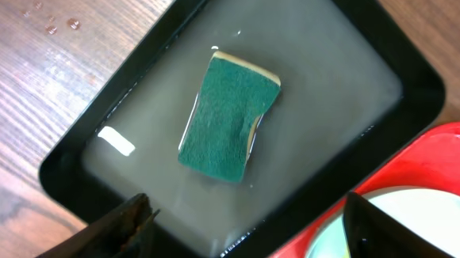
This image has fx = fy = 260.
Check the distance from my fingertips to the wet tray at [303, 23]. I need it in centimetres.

15.8 cm, roughly.

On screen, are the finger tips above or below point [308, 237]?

In the shot, the finger tips are above point [308, 237].

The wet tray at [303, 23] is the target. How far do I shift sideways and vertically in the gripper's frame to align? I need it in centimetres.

It's 4.4 cm right and 4.9 cm up.

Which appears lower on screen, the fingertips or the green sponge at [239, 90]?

In the image, the fingertips appear lower than the green sponge at [239, 90].

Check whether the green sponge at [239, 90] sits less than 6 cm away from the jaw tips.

no

